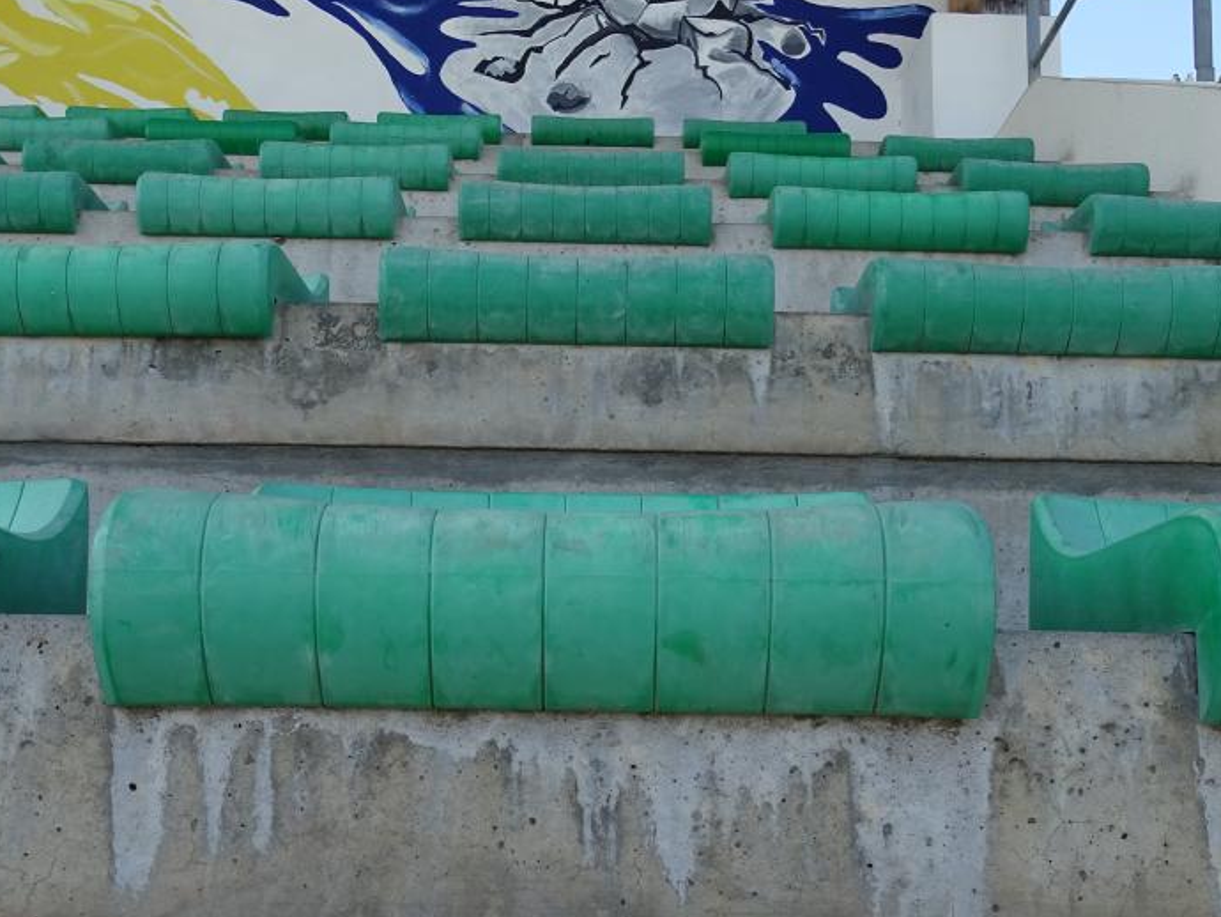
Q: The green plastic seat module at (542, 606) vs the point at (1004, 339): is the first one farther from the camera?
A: no
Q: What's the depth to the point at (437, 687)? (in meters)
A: 0.86 m
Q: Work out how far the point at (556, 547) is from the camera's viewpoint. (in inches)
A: 34 in
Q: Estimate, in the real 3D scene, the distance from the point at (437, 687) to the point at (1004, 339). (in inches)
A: 20 in
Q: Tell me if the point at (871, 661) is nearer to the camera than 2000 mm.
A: yes
